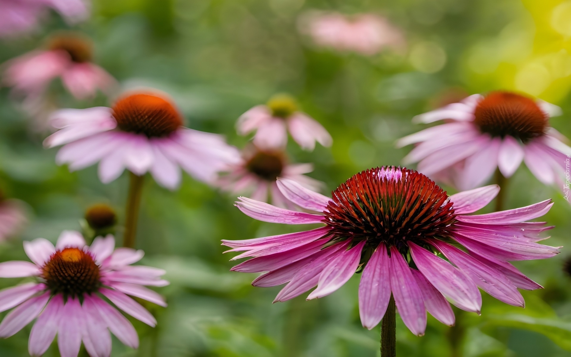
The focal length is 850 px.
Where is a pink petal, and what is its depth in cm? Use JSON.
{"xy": [510, 214], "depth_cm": 25.9}
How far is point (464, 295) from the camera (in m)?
0.227
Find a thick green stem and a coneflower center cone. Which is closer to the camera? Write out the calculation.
Thick green stem: at (132, 209), depth ≈ 33.9 cm
Coneflower center cone: at (389, 209), depth ≈ 25.6 cm
Compare the depths: 25.6 < 33.9
Closer to the camera: coneflower center cone
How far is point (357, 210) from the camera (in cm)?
25.8
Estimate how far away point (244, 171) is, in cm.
41.8
